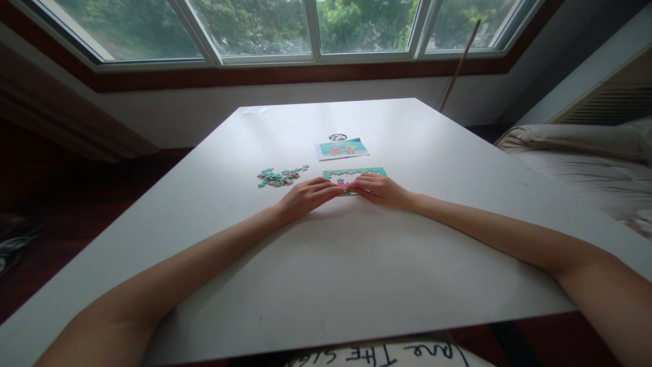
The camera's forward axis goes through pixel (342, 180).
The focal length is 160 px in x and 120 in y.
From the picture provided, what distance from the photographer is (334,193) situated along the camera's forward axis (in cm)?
27.5

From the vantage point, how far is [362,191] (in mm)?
285

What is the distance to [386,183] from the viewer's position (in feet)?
0.896

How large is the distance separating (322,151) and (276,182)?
182 millimetres

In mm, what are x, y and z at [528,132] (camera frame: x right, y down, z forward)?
(1276, -438, 1074)

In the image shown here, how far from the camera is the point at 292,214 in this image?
0.254m

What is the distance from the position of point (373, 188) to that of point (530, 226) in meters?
0.226

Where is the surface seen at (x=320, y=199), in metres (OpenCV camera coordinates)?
(-0.037, 0.042, 0.260)

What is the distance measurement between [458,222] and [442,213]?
2.8 centimetres

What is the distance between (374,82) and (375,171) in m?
1.464

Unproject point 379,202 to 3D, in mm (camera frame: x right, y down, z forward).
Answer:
(65, 52, 278)

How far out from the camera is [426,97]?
4.707 feet

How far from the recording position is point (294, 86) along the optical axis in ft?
4.361

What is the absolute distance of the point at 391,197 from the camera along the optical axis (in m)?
0.270

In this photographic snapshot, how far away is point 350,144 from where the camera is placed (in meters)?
0.484

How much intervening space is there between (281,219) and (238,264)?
0.347 feet

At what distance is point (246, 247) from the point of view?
23.8 cm
